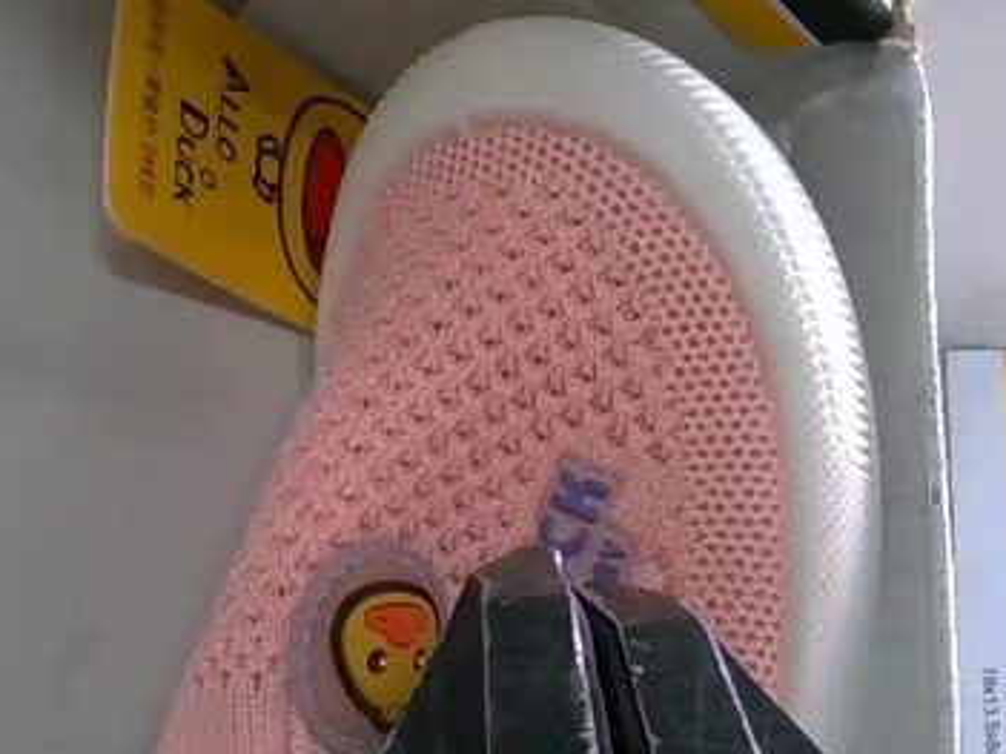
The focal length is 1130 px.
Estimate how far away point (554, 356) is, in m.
0.13
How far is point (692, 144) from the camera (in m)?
0.13
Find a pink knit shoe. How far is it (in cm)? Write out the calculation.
Pixel: (588, 336)
Endpoints: (281, 456), (863, 651)
Size in the image = √((863 - 281)² + (651 - 456)²) = 614 px
Real size ≈ 7.2 cm
Distance from the camera = focal length × real size / size in the image = 1130 × 7.2 / 614 = 13.3 cm
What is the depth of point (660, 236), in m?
0.13
